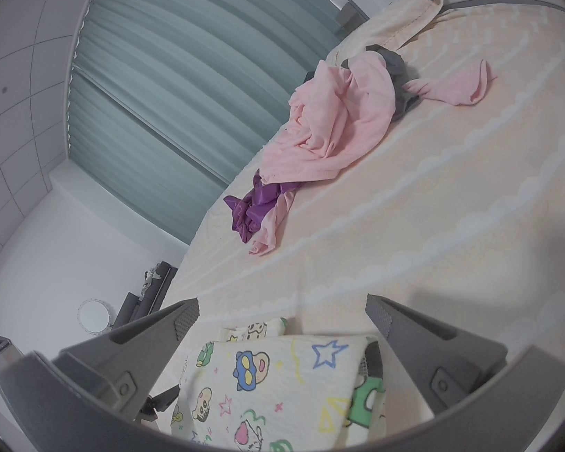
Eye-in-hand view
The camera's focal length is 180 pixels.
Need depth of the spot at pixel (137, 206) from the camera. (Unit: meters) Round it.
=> Approx. 2.13 meters
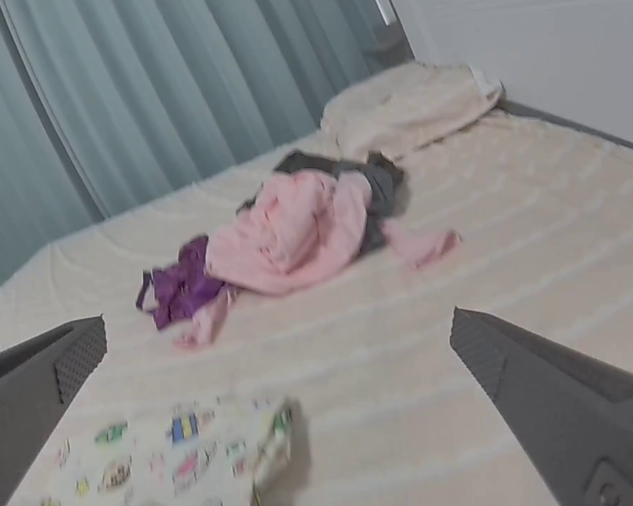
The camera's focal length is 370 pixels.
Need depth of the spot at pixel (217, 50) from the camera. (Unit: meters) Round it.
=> Approx. 1.41 meters
